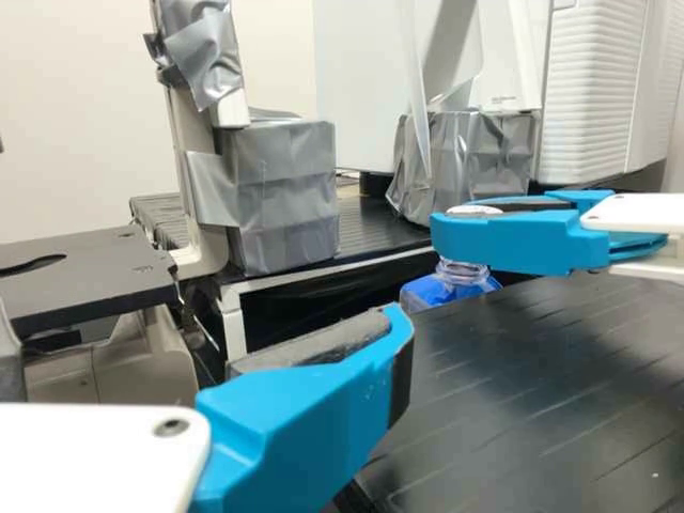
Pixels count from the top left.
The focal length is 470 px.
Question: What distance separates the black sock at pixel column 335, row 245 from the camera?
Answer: I can't spot any black sock.

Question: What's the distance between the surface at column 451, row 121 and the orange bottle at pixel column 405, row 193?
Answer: I can't answer that: there isn't an orange bottle in the photo.

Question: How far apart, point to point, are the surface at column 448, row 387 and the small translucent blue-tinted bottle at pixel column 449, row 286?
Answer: 147 mm

